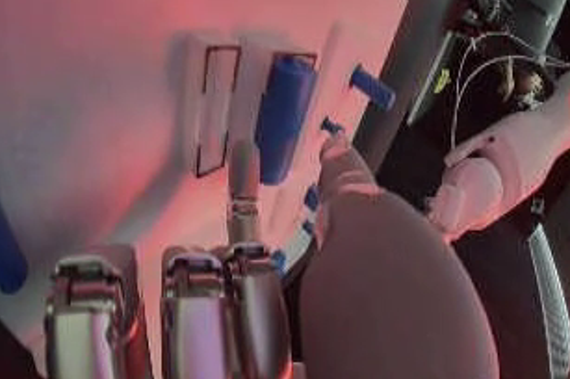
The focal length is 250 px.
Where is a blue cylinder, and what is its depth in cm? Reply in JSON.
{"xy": [292, 82], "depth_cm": 11.8}
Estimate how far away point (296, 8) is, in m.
0.13
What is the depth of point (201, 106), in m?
0.10
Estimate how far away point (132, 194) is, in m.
0.11
